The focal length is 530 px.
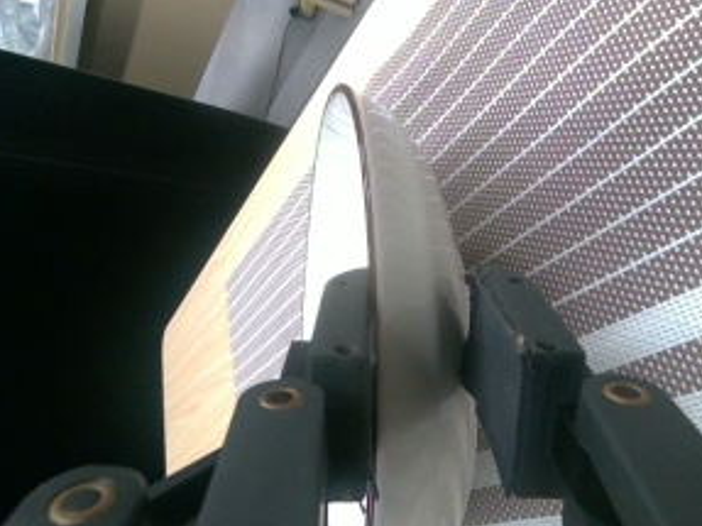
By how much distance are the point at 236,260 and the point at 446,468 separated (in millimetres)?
346

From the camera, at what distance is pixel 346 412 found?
7.8 centimetres

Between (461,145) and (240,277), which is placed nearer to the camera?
(461,145)

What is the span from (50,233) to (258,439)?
54.48 inches

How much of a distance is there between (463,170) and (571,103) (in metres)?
0.049

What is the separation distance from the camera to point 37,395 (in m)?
1.143

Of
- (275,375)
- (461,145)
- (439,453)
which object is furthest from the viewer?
(275,375)

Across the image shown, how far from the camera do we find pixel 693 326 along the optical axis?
12.4cm

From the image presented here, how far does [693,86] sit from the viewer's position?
0.129 m

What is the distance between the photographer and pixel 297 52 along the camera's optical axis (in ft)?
5.886

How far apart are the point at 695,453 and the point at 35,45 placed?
1917mm

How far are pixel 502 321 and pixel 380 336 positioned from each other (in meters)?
0.020

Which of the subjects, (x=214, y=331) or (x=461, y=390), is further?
(x=214, y=331)

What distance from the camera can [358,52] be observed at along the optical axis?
0.277 m

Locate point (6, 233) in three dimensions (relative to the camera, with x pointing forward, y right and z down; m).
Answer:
(1.215, -0.766, -0.065)

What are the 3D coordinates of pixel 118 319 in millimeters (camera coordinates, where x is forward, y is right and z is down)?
(1273, -545, 133)

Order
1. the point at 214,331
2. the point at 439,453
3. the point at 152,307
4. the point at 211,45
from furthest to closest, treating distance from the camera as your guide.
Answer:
the point at 211,45 → the point at 152,307 → the point at 214,331 → the point at 439,453

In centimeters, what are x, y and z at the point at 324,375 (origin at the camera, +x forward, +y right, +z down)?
(7.8, -0.4, 1.6)

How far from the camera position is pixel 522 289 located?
0.093 m

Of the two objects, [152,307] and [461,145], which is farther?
[152,307]

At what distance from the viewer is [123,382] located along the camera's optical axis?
1.231 m

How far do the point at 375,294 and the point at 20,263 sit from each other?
4.392 feet

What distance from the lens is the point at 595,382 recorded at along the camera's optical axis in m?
0.072
